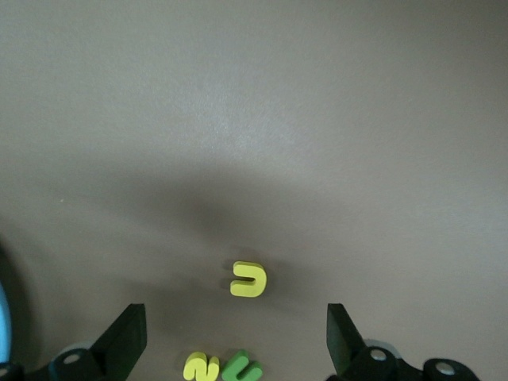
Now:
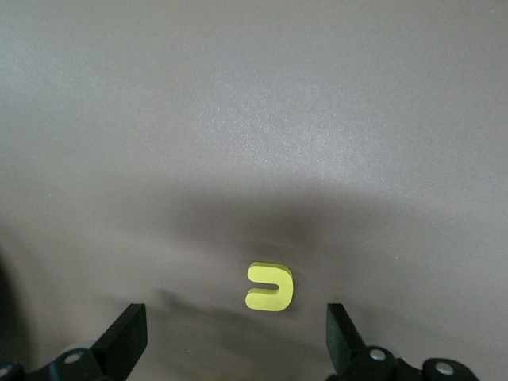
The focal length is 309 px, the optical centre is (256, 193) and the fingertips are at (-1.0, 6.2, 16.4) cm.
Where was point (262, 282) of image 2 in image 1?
[243, 276]
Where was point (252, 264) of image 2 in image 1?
[235, 263]
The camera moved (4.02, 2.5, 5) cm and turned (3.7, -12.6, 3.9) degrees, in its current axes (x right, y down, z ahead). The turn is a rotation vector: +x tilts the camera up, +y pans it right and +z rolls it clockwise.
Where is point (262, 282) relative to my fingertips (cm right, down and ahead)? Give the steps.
Same point in image 1: (243, 276)
Lens distortion: small
Without the rotation = (243, 276) rotated by (-3.7, 12.6, -3.9) degrees = (319, 298)
Parallax in x = 319 − 262 = 57 px
Pixels from centre = 319 − 256 = 63 px
Depth = (focal length × move right − pixels from centre × move ahead) ÷ parallax = (309 × 4.02 − 63 × 5) ÷ 57 = (1242.18 − 315) ÷ 57 = 927.18 ÷ 57 = 16.3 cm
Right of the camera = (x − centre x) × depth ÷ focal length = (262 − 256) × 16.3 ÷ 309 = 0.3 cm
Down from the camera = (y − centre y) × depth ÷ focal length = (282 − 193) × 16.3 ÷ 309 = 4.7 cm
Offset = (right, down, depth) − fingertips = (0.3, 4.7, 16.3) − (-1.0, 6.2, 16.4) = (1.3, -1.5, -0.1) cm
Would closing now pinch that exact spot? maybe
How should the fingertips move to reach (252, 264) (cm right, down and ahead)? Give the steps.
Same point in image 1: (235, 263)
Lens distortion: small
Without the rotation = (235, 263) rotated by (-3.7, 12.6, -3.9) degrees = (309, 284)
Parallax in x = 309 − 252 = 57 px
Pixels from centre = 309 − 256 = 53 px
Depth = (focal length × move right − pixels from centre × move ahead) ÷ parallax = (309 × 4.02 − 53 × 5) ÷ 57 = (1242.18 − 265) ÷ 57 = 977.18 ÷ 57 = 17.1 cm
Right of the camera = (x − centre x) × depth ÷ focal length = (252 − 256) × 17.1 ÷ 309 = -0.2 cm
Down from the camera = (y − centre y) × depth ÷ focal length = (264 − 193) × 17.1 ÷ 309 = 3.9 cm
Offset = (right, down, depth) − fingertips = (-0.2, 3.9, 17.1) − (-1.0, 6.2, 16.4) = (0.8, -2.3, 0.7) cm
Would closing now pinch that exact spot? no
